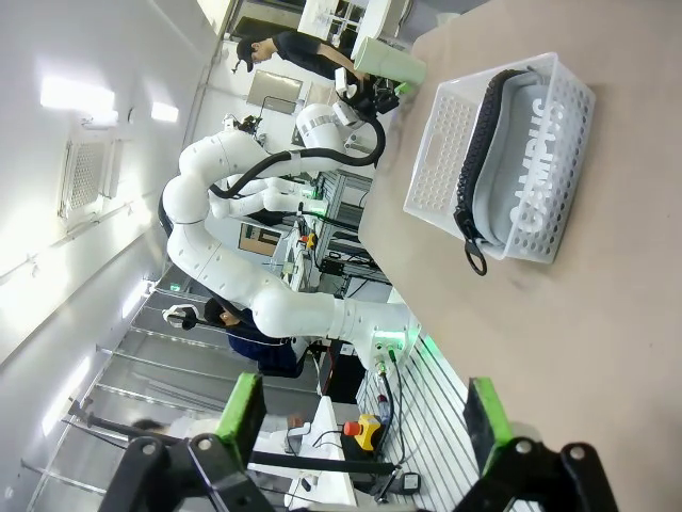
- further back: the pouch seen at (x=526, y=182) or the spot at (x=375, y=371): The spot at (x=375, y=371)
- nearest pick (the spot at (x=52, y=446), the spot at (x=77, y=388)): The spot at (x=52, y=446)
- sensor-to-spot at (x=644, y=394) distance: 22.2 cm
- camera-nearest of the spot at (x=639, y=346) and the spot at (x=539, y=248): The spot at (x=639, y=346)
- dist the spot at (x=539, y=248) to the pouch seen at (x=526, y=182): 7.0 cm
